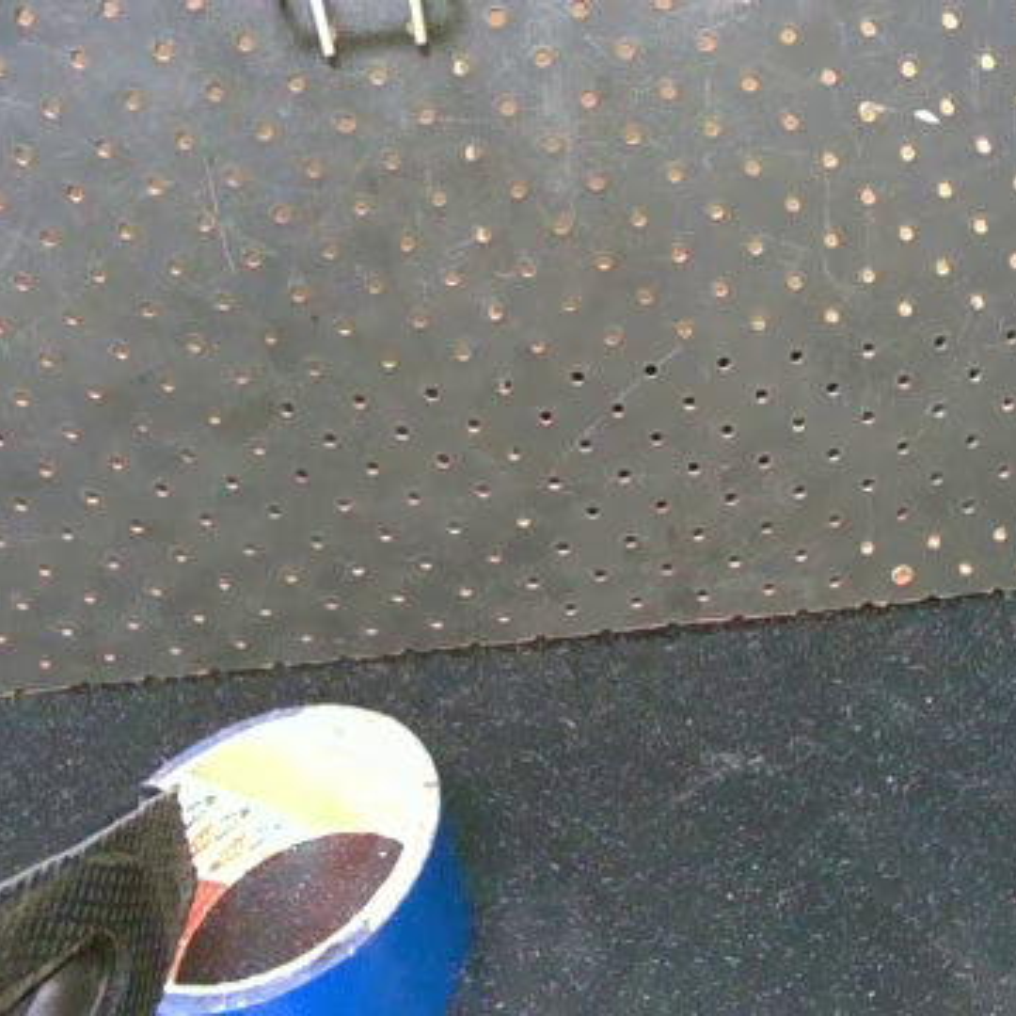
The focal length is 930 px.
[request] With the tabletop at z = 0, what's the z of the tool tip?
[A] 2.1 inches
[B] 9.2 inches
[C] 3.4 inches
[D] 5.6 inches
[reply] D
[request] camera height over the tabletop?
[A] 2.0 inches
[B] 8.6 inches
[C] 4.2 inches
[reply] B
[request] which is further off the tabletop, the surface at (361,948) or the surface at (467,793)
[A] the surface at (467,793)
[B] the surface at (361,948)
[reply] B
